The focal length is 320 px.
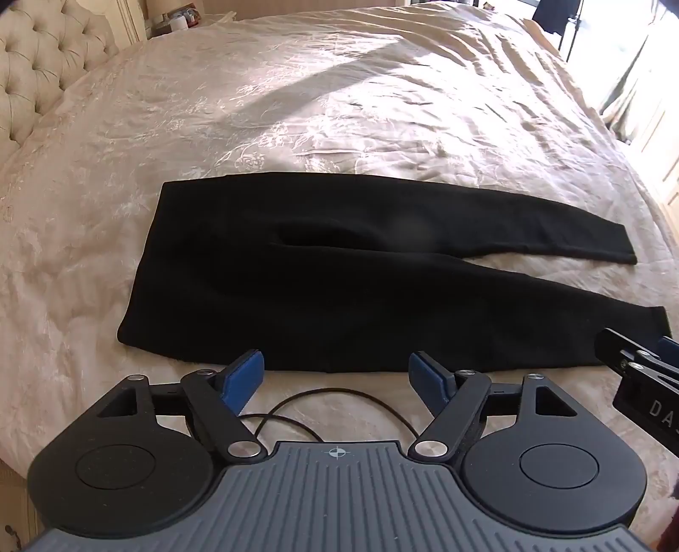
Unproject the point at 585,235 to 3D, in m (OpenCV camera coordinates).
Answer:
(0.429, -0.085, 0.419)

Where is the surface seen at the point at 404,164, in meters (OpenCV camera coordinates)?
(0.111, -0.199, 0.495)

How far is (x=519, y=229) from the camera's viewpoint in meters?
0.43

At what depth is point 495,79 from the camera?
701 millimetres

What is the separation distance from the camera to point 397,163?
49.6cm

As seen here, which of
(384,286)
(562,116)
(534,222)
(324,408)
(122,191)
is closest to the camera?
(324,408)

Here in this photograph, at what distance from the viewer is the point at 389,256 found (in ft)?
1.27

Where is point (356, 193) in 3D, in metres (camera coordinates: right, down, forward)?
(0.028, -0.134, 0.458)

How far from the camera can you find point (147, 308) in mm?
367

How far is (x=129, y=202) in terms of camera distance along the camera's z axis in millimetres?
478

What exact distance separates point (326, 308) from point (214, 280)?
14.9 centimetres

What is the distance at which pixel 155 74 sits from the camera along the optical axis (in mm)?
732

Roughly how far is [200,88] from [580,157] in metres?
0.99

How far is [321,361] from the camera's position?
346 millimetres

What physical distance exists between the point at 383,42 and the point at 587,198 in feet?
2.54

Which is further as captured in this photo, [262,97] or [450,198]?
[262,97]

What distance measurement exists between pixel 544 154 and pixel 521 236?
0.941 ft

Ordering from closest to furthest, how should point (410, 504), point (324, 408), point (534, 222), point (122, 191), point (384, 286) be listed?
1. point (410, 504)
2. point (324, 408)
3. point (384, 286)
4. point (534, 222)
5. point (122, 191)

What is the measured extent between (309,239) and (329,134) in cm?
25.2

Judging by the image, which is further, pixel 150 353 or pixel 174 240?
pixel 174 240

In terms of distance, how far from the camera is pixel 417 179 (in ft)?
1.58

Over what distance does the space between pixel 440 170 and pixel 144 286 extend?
494 mm
